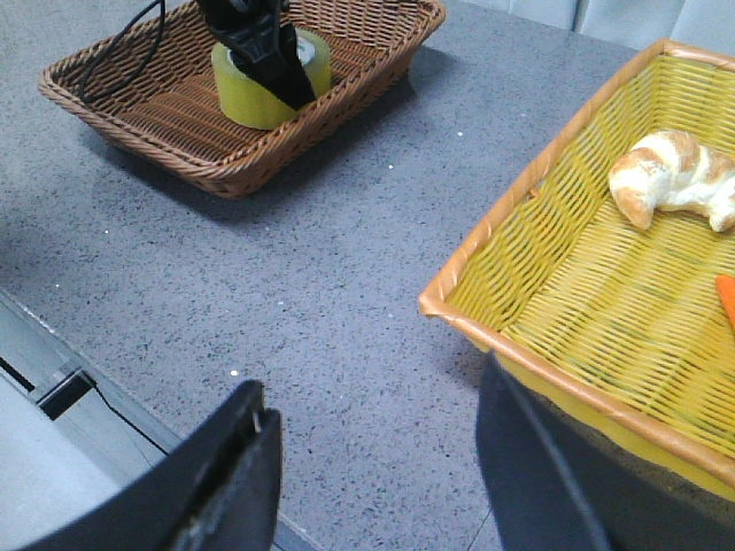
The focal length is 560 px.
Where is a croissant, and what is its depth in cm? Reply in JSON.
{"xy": [667, 172], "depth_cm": 42.3}
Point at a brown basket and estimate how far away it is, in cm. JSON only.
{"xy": [167, 119], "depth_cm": 54.7}
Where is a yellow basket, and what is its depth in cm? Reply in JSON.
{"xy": [601, 312], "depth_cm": 38.4}
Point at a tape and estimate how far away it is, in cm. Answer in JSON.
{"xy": [248, 103], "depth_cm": 50.9}
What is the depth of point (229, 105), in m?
0.524
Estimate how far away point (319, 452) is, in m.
0.333
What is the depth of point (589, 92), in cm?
59.2
